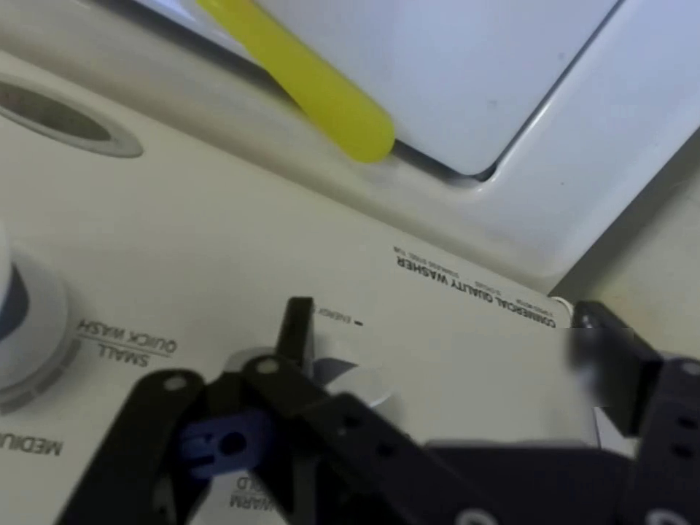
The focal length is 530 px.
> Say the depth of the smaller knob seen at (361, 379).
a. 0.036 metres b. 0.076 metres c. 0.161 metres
c
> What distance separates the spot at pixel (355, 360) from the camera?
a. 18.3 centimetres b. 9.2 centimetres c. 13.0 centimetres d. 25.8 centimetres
a
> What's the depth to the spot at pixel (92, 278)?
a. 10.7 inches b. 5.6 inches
b
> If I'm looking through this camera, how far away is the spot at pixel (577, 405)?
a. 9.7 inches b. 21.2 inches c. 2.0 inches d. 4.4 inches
a
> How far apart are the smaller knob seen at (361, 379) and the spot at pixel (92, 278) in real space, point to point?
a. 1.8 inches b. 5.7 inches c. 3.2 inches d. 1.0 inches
c
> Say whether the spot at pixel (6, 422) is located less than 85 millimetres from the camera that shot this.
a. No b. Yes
a
